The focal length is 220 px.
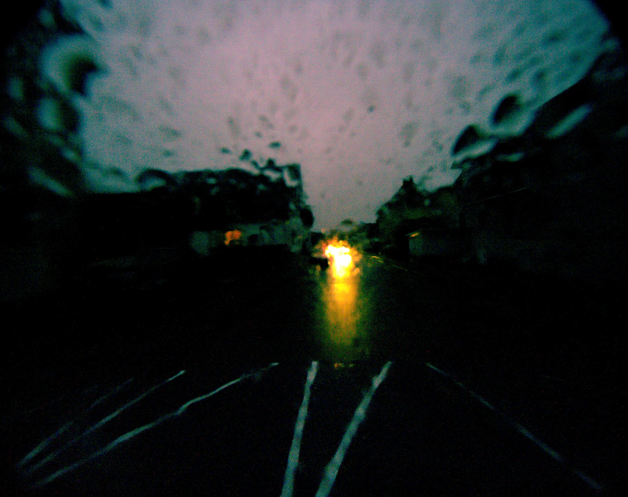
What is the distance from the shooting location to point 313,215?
4700cm

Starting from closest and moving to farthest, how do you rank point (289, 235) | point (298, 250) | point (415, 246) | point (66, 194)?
1. point (66, 194)
2. point (415, 246)
3. point (289, 235)
4. point (298, 250)

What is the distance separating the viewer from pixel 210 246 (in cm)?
1682

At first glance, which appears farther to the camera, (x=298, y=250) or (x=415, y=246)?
(x=298, y=250)

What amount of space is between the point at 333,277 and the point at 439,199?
29441 mm

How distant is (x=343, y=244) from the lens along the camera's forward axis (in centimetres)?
7704

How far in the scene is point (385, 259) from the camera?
25.0m

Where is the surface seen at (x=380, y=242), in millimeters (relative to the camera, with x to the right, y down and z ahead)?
(12897, -1747, 43188)

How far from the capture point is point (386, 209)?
3546 centimetres

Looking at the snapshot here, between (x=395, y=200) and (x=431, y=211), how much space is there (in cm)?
560

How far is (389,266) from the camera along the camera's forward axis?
18.2 meters

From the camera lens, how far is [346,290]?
28.7ft

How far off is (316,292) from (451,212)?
14.9 metres

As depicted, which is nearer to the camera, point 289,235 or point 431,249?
point 431,249

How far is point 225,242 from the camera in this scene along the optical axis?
64.4 feet

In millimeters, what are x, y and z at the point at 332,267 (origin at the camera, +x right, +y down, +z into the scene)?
(1396, 1384, 18165)

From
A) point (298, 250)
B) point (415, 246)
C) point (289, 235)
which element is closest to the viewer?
point (415, 246)

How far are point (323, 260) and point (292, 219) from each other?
5101 millimetres

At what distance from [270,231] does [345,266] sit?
697cm

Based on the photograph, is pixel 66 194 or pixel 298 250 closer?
pixel 66 194

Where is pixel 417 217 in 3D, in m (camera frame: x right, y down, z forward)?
(15.82, -5.19, 34.08)

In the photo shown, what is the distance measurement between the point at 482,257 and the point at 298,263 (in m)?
14.9

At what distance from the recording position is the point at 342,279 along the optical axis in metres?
11.5
